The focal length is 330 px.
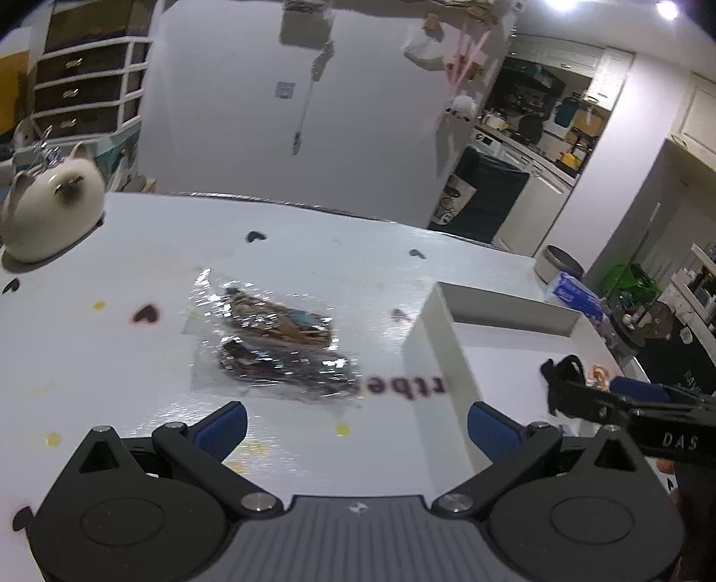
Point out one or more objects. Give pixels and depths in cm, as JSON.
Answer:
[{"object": "white tray", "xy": [441, 354], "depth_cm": 36.7}, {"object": "white desk", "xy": [134, 251], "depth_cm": 35.0}]

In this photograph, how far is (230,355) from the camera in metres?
0.28

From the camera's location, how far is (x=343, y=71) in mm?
827

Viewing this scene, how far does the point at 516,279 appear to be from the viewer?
600mm

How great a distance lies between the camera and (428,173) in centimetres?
114.7

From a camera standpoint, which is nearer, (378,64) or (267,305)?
(267,305)

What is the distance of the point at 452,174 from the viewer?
1238 mm

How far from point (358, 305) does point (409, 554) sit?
361 mm

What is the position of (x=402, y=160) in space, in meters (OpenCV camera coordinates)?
(0.168, -0.603, 1.098)

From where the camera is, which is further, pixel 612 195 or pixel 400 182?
pixel 612 195

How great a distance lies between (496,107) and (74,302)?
374.8 centimetres

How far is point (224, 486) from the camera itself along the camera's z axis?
6.5cm

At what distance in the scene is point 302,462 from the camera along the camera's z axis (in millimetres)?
247

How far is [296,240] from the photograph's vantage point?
0.46 metres

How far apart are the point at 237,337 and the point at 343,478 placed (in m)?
0.16

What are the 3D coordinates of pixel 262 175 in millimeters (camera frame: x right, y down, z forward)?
(-327, -525, 1042)

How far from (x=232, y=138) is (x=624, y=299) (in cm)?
208.6
